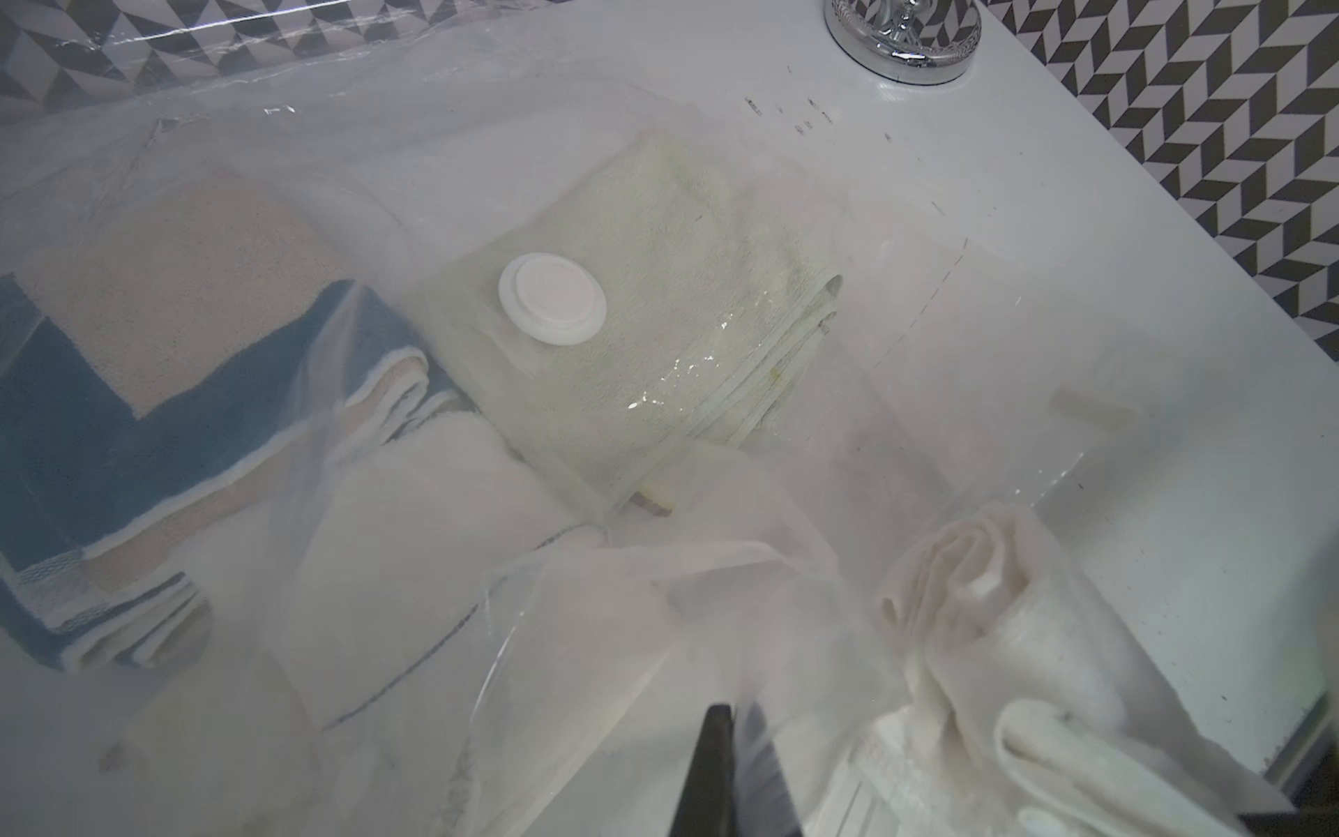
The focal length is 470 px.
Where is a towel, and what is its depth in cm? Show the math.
Position in the image: (718, 289)
Edges: (544, 210), (743, 438)
Apparent size = sqrt((743 - 544)^2 + (438 - 210)^2) = 303 px
True size: about 19.4 cm
Distance = focal length * true size / apparent size = 470 * 19.4 / 303 = 30.1 cm
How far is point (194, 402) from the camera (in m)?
0.217
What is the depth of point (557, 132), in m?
0.343
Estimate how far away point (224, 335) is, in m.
0.246
